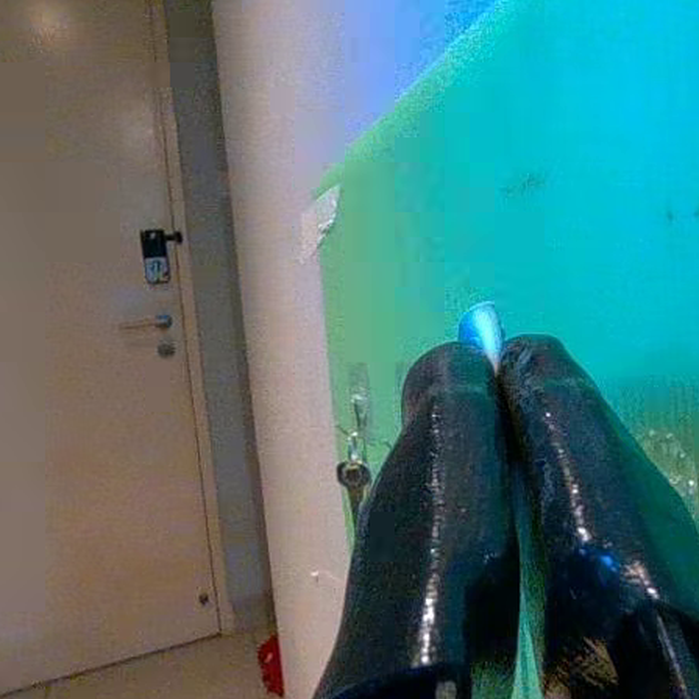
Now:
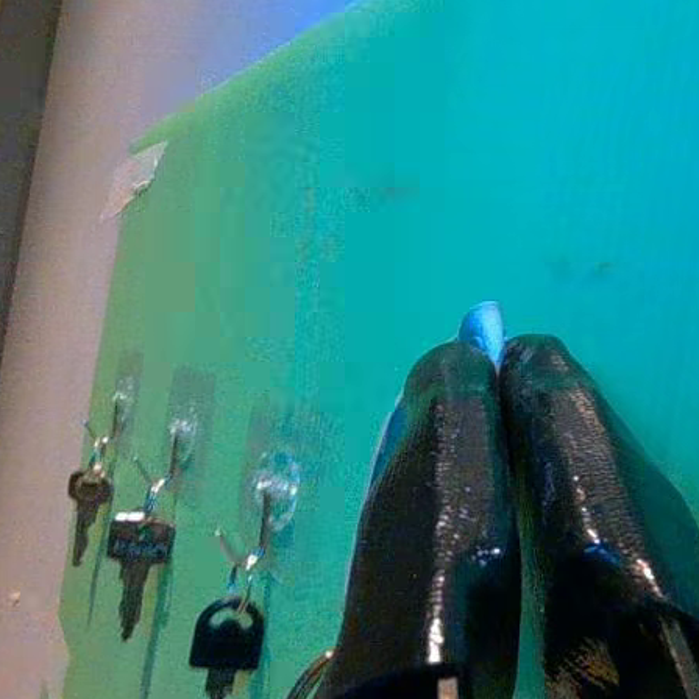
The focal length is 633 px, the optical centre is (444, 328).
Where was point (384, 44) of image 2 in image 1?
[494, 66]
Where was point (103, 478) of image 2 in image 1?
[361, 464]
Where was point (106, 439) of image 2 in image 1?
[355, 433]
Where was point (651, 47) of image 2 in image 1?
[698, 25]
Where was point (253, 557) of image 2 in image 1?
hidden
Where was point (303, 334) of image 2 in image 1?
hidden
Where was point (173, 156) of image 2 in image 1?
[348, 195]
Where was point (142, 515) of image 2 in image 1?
hidden
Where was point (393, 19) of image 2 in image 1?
[496, 44]
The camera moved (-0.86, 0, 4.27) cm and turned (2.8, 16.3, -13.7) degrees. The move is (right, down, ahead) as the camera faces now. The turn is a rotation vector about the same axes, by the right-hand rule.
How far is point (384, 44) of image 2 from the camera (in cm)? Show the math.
Same point in image 1: (494, 66)
Lens distortion: small
Corrected for the turn = (494, 66) rotated by (-2.8, -16.3, 13.7) degrees = (371, 98)
Disparity in y = 98 − 44 = 54 px
Pixels from centre = 98 − 328 = -230 px
Depth = (focal length × move down − pixels from centre × move ahead) / disparity = (633 × 0 − (-230) × 4.27) / 54 = (0 − (-982.1)) / 54 = 982.1 / 54 = 18.2 cm
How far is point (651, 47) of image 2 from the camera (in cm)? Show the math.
Same point in image 1: (698, 25)
Lens distortion: small
Corrected for the turn = (698, 25) rotated by (-2.8, -16.3, 13.7) degrees = (558, 126)
Disparity in x = 558 − 651 = -93 px
Pixels from centre = 558 − 444 = 114 px
Depth = (focal length × move right − pixels from centre × move ahead) / disparity = (633 × (-0.86) − 114 × 4.27) / (-93) = (-544.38 − 486.78) / (-93) = -1031.16 / (-93) = 11.1 cm
